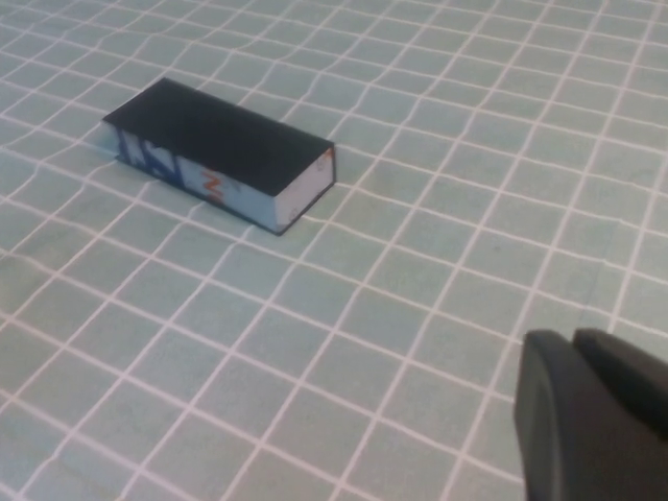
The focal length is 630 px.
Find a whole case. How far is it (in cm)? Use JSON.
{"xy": [221, 151], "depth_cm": 47.1}
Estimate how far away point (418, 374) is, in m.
0.37
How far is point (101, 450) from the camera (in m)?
0.35
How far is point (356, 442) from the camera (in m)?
0.34
